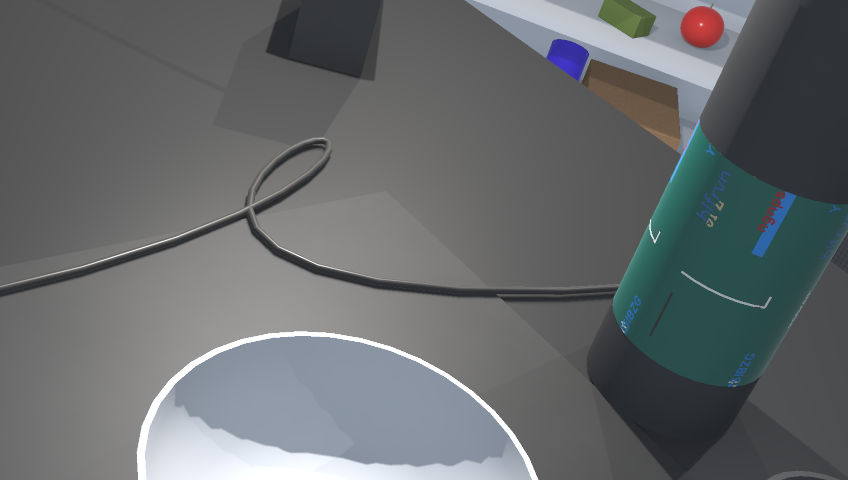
[request] More than 140 centimetres between the camera and the surface at (809, 432)? Return a boolean.
[reply] false
[request] Between the surface at (745, 219) and the surface at (809, 432), how far is it? Tell me briefly.
[reply] They're about 17.8 centimetres apart.
[request] How far do you reckon the surface at (737, 342) is from the surface at (705, 408)? Tell me briefly.
[reply] The distance is about 4.5 centimetres.
[request] Compute the depth of the surface at (705, 408) in camera coordinates. Tell me briefly.
[reply] It's 57.5 centimetres away.
[request] I'm wondering how far the surface at (280, 393) is from the surface at (111, 128). Tell me briefly.
[reply] About 26.1 centimetres apart.
